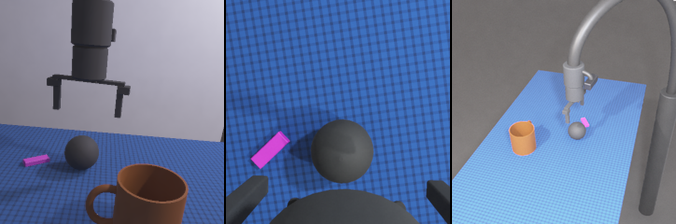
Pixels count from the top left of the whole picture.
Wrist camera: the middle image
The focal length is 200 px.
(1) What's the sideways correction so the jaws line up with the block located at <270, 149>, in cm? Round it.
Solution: For the block located at <270, 149>: 9 cm to the left.
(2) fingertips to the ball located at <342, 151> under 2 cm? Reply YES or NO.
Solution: NO
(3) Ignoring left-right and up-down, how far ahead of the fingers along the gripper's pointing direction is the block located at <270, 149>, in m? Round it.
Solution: Something like 0.11 m.
